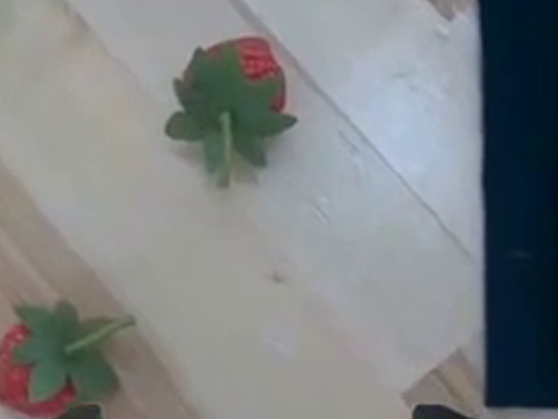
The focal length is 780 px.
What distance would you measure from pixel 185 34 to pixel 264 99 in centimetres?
5.1

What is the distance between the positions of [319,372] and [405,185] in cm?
6.4

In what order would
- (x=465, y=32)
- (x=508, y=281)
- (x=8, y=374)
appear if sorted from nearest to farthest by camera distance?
(x=8, y=374) < (x=508, y=281) < (x=465, y=32)

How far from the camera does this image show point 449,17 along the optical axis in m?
0.265

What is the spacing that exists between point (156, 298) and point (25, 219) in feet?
0.171

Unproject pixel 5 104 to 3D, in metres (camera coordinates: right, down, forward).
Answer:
(-0.093, -0.036, 0.262)

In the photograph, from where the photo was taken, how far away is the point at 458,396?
23.9 cm

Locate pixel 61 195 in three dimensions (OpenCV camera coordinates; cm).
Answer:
(-7.3, -0.5, 25.5)

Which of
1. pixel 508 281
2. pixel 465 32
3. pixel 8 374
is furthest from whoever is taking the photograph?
pixel 465 32

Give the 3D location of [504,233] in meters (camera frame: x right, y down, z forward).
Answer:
(0.067, 0.008, 0.246)

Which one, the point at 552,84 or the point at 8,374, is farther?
the point at 552,84

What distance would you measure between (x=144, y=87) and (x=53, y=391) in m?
0.107

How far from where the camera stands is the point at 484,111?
25.6cm

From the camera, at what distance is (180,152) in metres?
0.257

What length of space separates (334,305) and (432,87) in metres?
0.076

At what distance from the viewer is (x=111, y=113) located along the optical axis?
0.261m

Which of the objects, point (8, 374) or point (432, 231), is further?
point (432, 231)

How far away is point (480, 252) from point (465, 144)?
0.034m

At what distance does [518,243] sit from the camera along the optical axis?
245mm

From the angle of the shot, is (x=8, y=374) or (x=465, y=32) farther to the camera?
(x=465, y=32)

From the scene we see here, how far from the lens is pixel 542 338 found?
23.8cm

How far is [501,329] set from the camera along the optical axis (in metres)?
0.241

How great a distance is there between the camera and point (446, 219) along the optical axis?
25.1cm
